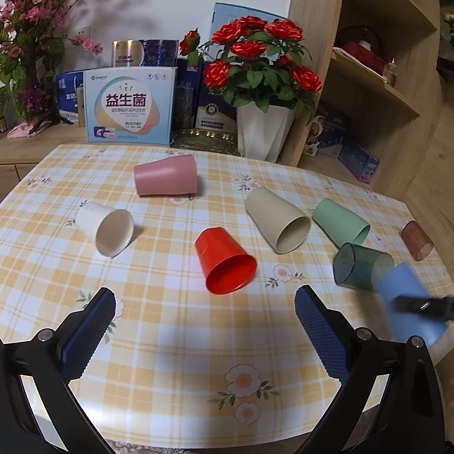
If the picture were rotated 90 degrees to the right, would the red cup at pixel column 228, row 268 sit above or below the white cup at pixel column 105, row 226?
below
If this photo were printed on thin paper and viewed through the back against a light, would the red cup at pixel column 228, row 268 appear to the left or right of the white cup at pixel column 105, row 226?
left
